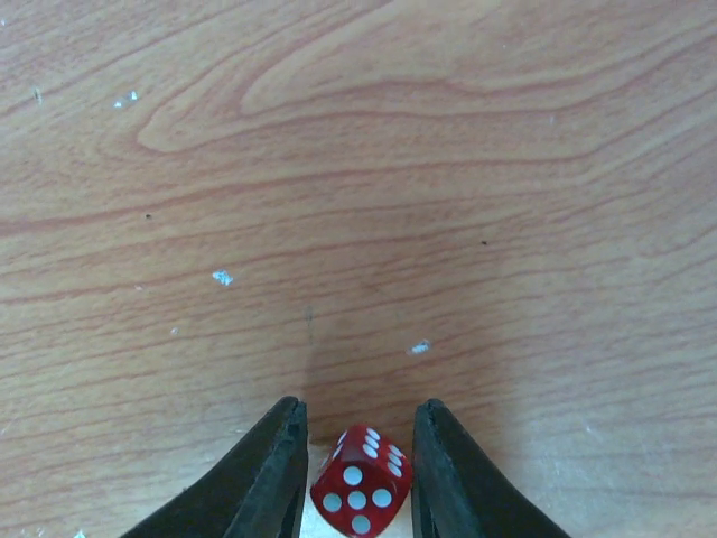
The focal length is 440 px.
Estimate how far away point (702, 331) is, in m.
0.089
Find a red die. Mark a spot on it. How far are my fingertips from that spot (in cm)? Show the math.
Where the fingertips would meet: pixel (365, 416), depth ≈ 9.6 cm
Red die: pixel (361, 484), depth ≈ 8.2 cm
Forward = object depth - fingertip depth = 8.2 - 9.6 = -1.4 cm
Right of the fingertips ≈ -0.1 cm
Down from the fingertips ≈ 0.8 cm
Distance = sqrt(forward^2 + right^2 + down^2) = sqrt((-1.4)^2 + (-0.1)^2 + 0.8^2) = 1.6 cm
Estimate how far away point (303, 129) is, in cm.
9.7
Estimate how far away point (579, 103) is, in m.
0.090
